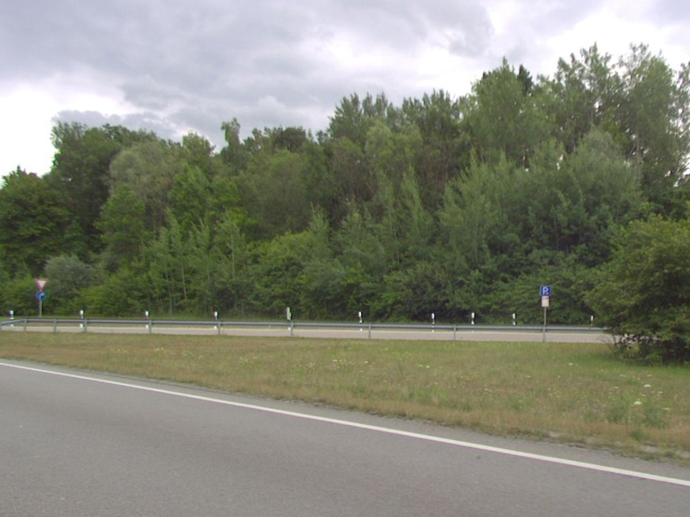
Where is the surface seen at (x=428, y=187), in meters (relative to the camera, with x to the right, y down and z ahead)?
(7.32, -6.08, 57.83)

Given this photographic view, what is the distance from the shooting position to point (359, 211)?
6423cm

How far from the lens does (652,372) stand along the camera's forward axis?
1672cm

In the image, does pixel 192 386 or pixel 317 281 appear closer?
pixel 192 386

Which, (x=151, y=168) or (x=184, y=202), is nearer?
(x=184, y=202)

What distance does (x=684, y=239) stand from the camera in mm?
17332

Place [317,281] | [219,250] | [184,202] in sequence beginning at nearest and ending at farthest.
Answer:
[317,281], [219,250], [184,202]

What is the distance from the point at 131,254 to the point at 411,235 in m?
32.8

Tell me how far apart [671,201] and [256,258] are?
3530cm

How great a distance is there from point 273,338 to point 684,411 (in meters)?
26.7

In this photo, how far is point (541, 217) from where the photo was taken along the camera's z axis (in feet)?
148

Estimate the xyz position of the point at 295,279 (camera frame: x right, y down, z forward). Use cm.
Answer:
(-401, 171, 5569)

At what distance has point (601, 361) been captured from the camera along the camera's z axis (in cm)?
2011

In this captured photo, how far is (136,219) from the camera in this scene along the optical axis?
73.7 m

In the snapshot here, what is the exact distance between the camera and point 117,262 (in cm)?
7877

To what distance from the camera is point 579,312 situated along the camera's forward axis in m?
39.9

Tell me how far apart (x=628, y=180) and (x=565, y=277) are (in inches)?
312

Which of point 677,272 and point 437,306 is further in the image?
point 437,306

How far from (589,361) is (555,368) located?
8.33 feet

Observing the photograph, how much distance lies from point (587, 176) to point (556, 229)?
4.18 metres

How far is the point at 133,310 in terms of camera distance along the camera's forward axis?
2580 inches

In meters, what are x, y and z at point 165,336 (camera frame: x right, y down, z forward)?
(-9.61, 4.17, 37.46)

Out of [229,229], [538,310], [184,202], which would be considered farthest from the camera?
[184,202]
